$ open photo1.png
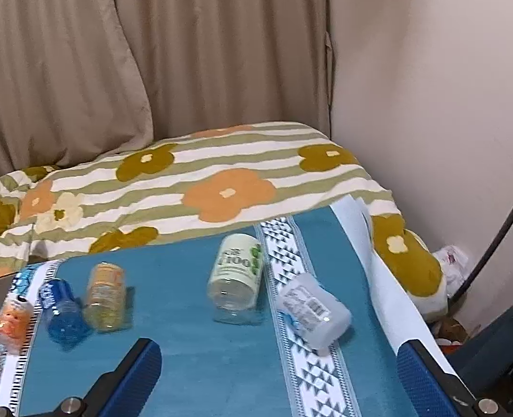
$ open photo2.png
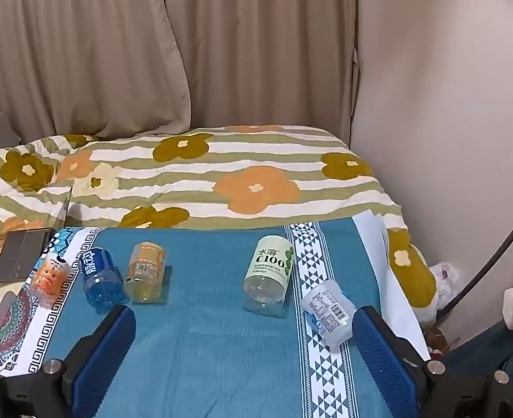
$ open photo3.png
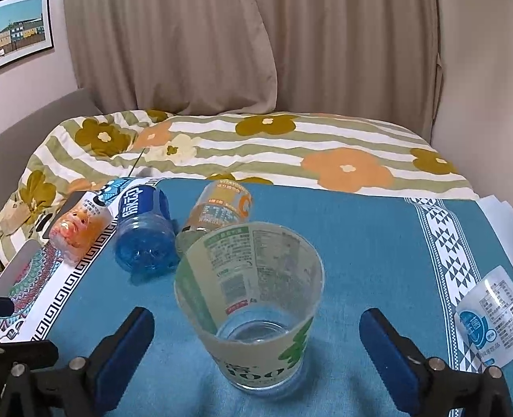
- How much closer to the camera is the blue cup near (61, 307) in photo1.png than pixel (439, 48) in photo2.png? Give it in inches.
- 13.0 inches.
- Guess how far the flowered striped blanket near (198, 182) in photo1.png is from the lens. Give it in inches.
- 39.8 inches.
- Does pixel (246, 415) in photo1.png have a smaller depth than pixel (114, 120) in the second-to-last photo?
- Yes.
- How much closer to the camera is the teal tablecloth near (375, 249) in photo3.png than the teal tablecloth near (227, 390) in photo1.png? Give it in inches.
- 1.7 inches.
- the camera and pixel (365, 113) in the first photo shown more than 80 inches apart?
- No.
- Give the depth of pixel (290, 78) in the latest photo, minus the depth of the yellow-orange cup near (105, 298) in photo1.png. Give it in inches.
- 34.8 inches.
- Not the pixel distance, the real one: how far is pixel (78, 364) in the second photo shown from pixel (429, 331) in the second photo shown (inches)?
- 38.1 inches.
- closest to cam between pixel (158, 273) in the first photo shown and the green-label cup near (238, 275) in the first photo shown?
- The green-label cup near (238, 275) in the first photo shown.
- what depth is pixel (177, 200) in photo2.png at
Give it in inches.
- 36.0 inches.
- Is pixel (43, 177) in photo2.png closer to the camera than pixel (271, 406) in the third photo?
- No.
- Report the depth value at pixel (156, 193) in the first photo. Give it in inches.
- 38.8 inches.
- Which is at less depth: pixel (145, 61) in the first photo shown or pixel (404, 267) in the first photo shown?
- Pixel (404, 267) in the first photo shown.
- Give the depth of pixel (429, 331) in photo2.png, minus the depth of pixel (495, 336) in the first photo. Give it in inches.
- 16.8 inches.
